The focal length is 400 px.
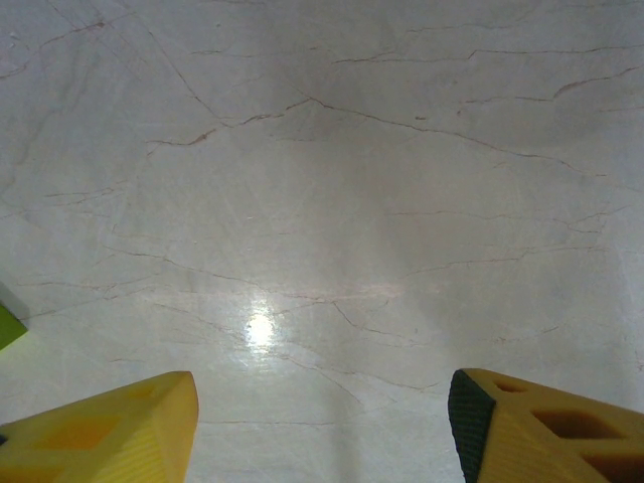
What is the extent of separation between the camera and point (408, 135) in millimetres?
152

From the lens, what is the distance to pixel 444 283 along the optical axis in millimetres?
171

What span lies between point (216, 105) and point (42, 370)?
163 millimetres

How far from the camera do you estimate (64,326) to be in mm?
190

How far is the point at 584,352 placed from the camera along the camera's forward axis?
178 millimetres

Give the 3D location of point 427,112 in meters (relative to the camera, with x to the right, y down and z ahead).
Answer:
(0.042, -0.049, 0.149)

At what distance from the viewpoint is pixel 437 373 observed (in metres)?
0.19

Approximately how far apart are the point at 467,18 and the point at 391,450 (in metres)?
0.20

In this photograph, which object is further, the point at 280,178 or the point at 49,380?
the point at 49,380

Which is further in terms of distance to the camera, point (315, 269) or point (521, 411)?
point (315, 269)

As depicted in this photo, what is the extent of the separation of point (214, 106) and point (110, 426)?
0.12m

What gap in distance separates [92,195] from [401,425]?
0.18 metres

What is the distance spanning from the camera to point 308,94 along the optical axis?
0.15m

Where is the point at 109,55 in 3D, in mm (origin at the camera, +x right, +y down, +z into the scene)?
(-79, -71, 149)

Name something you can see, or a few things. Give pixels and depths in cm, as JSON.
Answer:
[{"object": "table", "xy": [322, 181], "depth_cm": 16.0}]

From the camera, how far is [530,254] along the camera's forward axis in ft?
0.54

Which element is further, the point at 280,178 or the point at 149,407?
the point at 280,178

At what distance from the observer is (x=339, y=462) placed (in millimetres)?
208
